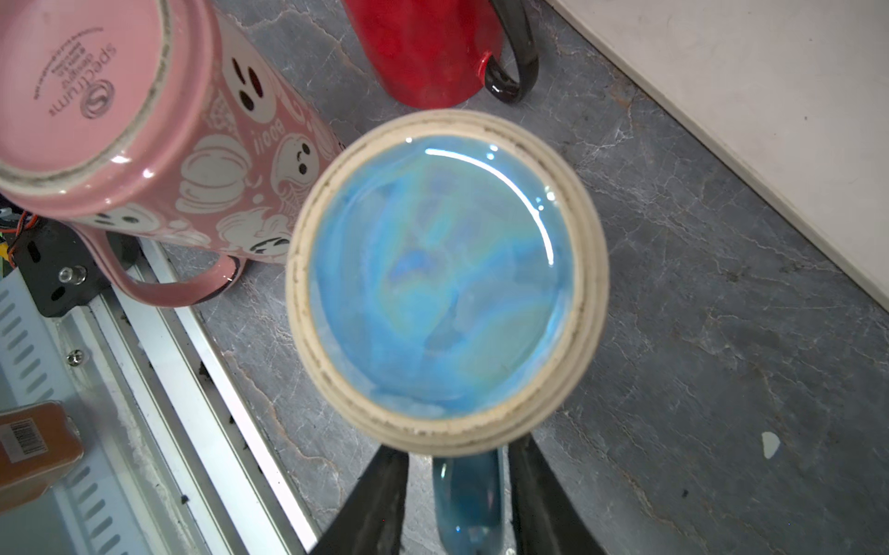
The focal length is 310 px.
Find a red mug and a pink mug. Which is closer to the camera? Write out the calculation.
Red mug: at (423, 48), depth ≈ 16.2 cm
Pink mug: at (120, 120), depth ≈ 8.9 cm
Comparison: 8.9 < 16.2
Answer: pink mug
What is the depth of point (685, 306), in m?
0.173
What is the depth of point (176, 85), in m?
0.089
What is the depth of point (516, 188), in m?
0.076
